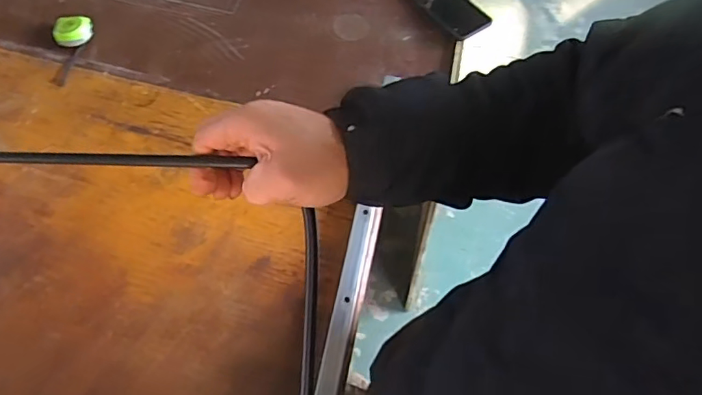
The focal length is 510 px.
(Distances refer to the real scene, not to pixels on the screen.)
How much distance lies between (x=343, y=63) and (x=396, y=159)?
547 millimetres

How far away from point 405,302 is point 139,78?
0.977 meters

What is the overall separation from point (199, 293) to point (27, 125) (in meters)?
0.413

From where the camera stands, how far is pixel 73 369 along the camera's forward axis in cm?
61.4

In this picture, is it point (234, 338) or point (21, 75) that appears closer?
point (234, 338)

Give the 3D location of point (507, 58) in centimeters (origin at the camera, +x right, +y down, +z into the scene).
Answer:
(54.2, -50.2, 194.1)

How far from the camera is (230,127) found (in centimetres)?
37.1

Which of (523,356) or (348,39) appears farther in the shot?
(348,39)

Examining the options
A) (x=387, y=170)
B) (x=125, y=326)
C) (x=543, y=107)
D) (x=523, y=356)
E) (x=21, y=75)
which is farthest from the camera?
(x=21, y=75)

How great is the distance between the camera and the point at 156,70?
2.694 ft

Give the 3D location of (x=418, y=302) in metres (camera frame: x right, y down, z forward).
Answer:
(0.172, 0.288, 1.500)

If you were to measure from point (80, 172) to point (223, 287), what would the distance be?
0.289 metres

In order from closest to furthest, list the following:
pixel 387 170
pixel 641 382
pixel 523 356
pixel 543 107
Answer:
pixel 641 382, pixel 523 356, pixel 387 170, pixel 543 107

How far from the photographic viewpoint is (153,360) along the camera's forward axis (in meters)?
0.636

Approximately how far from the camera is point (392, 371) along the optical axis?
482 millimetres

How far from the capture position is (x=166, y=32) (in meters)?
0.856

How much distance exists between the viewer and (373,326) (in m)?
1.471

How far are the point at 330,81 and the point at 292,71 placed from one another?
0.223ft

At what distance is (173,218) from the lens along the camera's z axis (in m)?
0.718

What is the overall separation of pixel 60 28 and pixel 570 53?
79.0 cm

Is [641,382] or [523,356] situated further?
[523,356]

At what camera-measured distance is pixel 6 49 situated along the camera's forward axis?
31.81 inches

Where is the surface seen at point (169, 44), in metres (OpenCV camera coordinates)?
(-0.320, -0.270, 0.846)
